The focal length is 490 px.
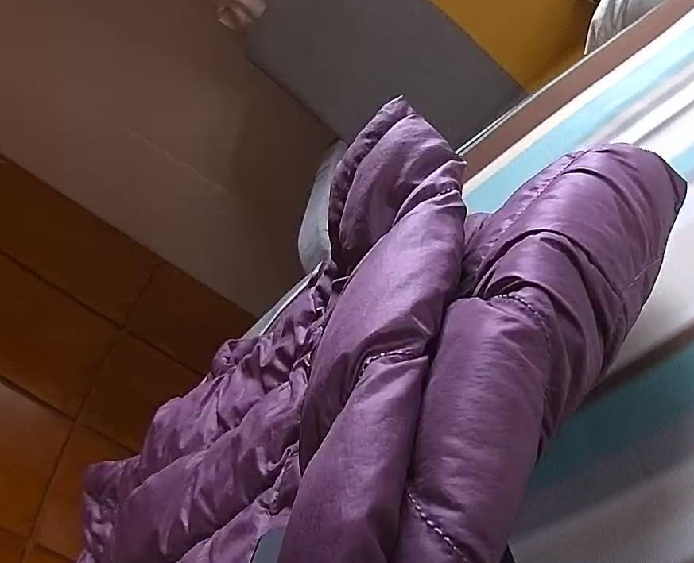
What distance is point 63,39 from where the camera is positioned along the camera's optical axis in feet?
4.05

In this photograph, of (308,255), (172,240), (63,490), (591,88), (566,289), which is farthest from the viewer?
(172,240)

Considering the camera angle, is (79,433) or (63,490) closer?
(63,490)

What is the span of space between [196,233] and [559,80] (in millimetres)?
1509

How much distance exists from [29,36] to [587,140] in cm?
168.7

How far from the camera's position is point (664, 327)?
0.16 meters

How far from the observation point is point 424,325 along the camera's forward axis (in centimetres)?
9.0

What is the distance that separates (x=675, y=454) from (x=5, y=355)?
57.78 inches

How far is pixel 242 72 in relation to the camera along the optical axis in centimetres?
132.1

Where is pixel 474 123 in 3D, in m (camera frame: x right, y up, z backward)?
(0.262, 0.345, -0.987)

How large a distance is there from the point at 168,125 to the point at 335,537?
5.192 feet

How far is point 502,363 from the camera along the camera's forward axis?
80 millimetres

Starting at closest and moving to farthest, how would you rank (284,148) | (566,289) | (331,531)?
(331,531)
(566,289)
(284,148)

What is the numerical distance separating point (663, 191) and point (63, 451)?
4.488 feet

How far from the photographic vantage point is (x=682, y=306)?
0.16 metres

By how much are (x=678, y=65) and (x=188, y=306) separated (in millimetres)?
1671

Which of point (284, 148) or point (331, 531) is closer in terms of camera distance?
point (331, 531)

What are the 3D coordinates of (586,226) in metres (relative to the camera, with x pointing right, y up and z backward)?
(0.054, 0.014, -0.103)

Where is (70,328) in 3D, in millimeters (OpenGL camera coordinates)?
(-847, -109, -1326)

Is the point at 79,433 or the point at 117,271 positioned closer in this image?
the point at 79,433

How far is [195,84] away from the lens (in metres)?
1.35

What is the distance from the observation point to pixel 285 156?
1.48m

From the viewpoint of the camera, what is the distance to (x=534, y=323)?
0.09 metres
